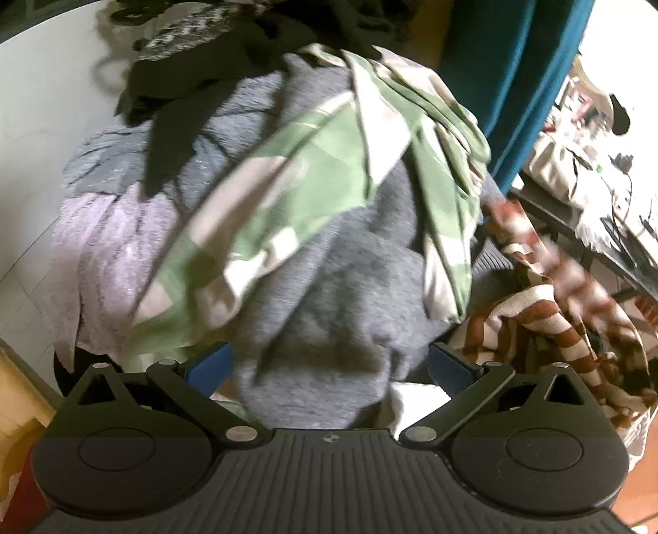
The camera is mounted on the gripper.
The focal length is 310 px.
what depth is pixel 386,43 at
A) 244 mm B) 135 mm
A) 244 mm
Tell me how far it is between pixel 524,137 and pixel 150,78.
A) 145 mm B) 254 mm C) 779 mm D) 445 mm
D) 445 mm
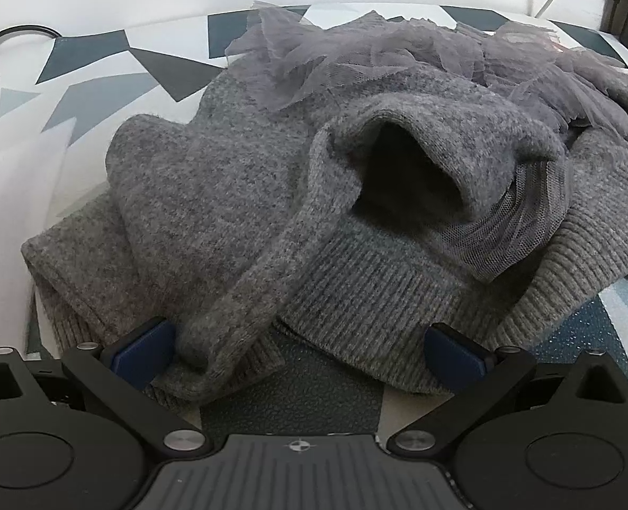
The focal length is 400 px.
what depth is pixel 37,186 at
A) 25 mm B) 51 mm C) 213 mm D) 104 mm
C) 213 mm
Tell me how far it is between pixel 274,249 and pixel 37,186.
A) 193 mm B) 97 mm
A) 193 mm
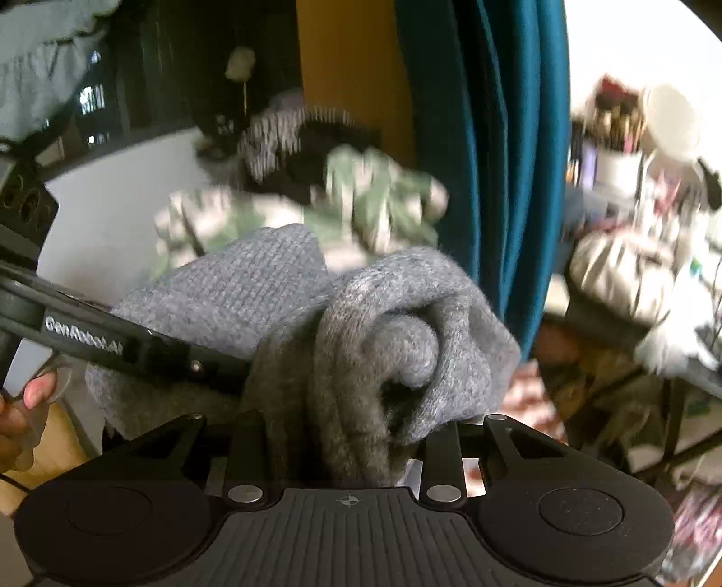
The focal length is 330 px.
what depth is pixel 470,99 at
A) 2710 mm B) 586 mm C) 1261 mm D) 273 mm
D) 273 mm
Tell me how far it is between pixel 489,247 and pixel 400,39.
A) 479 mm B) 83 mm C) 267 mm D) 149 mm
C) 267 mm
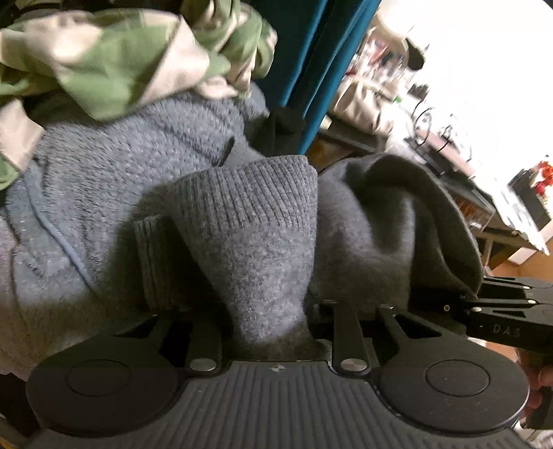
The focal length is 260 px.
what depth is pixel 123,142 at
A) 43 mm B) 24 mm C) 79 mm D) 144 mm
D) 144 mm
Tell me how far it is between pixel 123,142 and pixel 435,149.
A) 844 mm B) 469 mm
A) 844 mm
